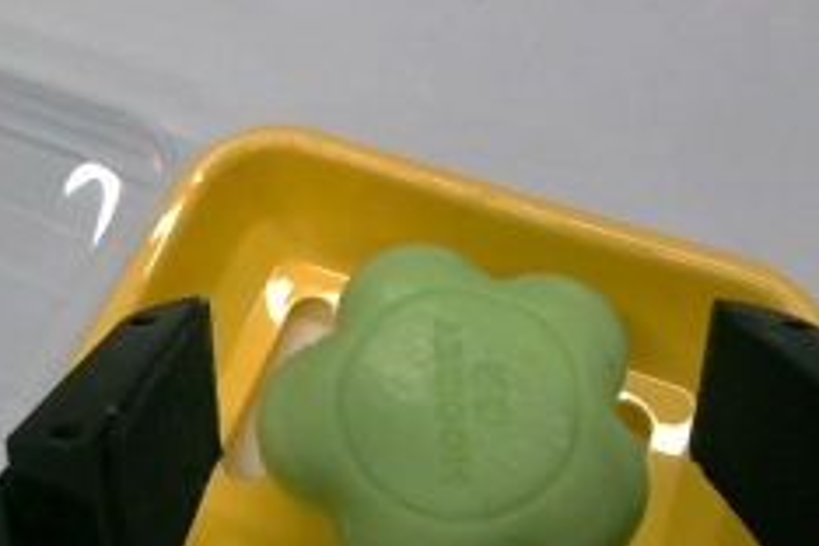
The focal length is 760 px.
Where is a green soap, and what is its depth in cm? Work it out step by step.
Position in the image: (446, 435)
Opposite edges: (289, 488), (625, 358)
Span in pixels = √((625 − 289)² + (488 − 358)²) = 360 px
Actual span ≈ 6.0 cm
Depth = focal length × actual span / span in pixels = 760 × 6.0 / 360 = 12.7 cm
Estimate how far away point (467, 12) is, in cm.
21.4
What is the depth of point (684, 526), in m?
0.14
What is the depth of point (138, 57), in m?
0.21
